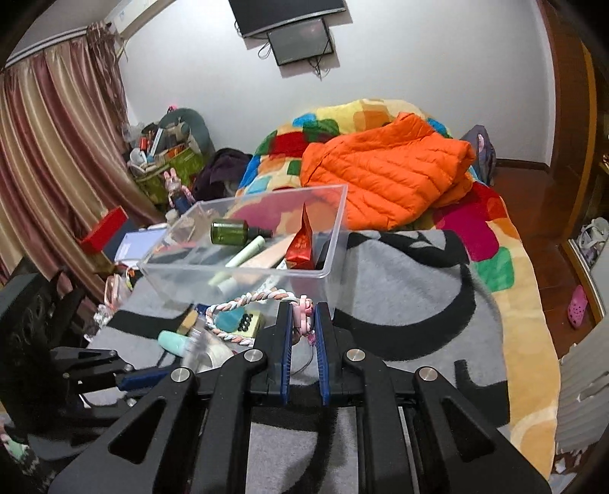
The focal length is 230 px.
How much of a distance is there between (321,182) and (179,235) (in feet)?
1.244

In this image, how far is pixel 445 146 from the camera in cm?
42.5

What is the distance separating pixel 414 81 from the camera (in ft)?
3.851

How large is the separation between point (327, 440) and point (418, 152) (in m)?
0.569

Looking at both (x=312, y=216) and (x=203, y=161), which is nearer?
(x=312, y=216)

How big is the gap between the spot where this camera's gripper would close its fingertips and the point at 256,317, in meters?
0.118

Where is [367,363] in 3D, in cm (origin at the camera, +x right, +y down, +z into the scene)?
(2.3, 3.9, 7.3)

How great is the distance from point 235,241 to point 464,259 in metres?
0.321

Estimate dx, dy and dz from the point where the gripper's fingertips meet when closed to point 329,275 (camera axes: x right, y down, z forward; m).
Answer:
(0.024, -0.017, 0.067)

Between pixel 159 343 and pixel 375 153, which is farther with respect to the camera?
pixel 375 153

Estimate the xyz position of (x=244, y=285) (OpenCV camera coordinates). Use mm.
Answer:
(-52, 32, 221)

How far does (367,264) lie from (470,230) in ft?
1.101

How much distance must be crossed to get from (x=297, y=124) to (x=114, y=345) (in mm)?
927

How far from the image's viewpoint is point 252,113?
5.164 feet

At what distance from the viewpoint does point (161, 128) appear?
5.022 feet

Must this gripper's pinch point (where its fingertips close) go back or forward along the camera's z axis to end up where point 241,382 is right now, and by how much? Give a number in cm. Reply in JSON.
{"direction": "back", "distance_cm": 6.5}

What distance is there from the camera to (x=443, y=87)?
1.126 metres

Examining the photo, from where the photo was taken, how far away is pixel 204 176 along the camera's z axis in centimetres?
102.7

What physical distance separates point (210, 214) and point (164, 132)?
1766 millimetres

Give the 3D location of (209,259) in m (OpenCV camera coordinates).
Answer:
(-0.148, 0.012, 0.367)

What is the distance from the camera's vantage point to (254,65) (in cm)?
129.1

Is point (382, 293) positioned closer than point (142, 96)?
Yes

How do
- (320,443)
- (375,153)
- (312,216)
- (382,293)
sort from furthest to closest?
(375,153), (312,216), (382,293), (320,443)

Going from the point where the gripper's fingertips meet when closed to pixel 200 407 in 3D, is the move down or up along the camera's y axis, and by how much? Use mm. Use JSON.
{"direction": "down", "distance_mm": 17}

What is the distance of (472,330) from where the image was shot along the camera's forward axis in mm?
169

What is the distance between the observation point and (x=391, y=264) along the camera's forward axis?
0.254 metres

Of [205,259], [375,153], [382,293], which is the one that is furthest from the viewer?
[375,153]
